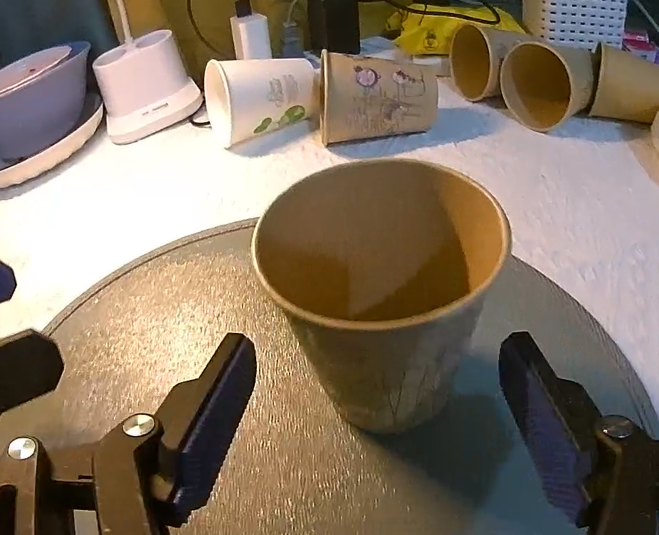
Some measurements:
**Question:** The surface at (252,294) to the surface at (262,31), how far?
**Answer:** In the real scene, the surface at (252,294) and the surface at (262,31) are separated by 0.266m, point to point.

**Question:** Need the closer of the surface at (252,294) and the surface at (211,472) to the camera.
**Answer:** Of the surface at (252,294) and the surface at (211,472), the camera is closer to the surface at (211,472).

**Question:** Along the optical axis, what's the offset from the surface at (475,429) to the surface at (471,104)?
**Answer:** The camera's distance to the surface at (471,104) is greater than its distance to the surface at (475,429) by 0.199m.

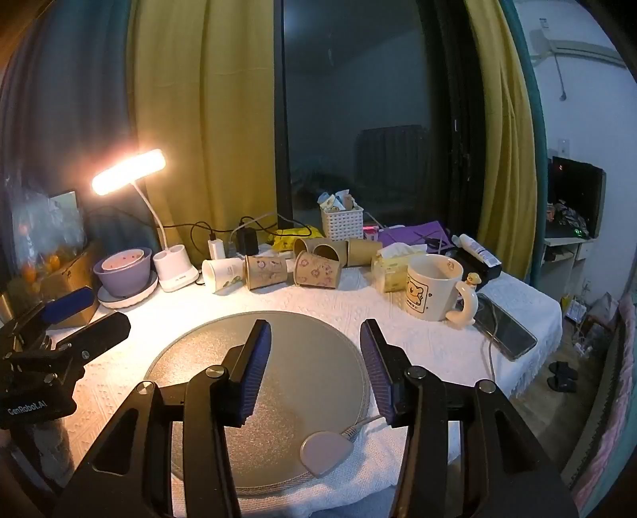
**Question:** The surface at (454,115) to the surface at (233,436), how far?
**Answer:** In the real scene, the surface at (454,115) and the surface at (233,436) are separated by 1.259m, point to point.

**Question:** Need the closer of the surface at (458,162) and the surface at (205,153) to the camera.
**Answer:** Of the surface at (458,162) and the surface at (205,153), the camera is closer to the surface at (205,153).

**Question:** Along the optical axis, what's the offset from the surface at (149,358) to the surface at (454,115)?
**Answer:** The camera's distance to the surface at (454,115) is greater than its distance to the surface at (149,358) by 0.513m.

